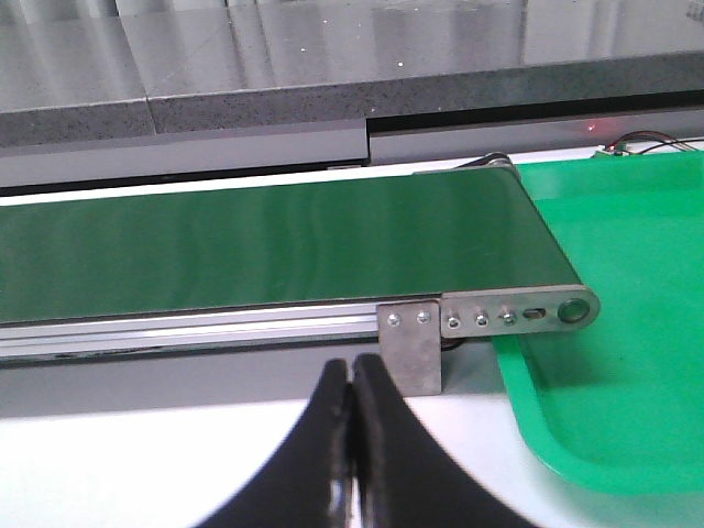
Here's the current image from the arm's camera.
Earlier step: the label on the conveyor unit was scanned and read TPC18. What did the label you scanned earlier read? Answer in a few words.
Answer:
It read TPC18
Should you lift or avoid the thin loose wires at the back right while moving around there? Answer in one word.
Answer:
Avoid
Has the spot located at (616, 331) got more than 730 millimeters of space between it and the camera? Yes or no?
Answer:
No
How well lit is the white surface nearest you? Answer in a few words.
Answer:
Very bright, nearly overexposed
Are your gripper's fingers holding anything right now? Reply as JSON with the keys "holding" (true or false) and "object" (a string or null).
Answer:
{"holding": false, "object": null}
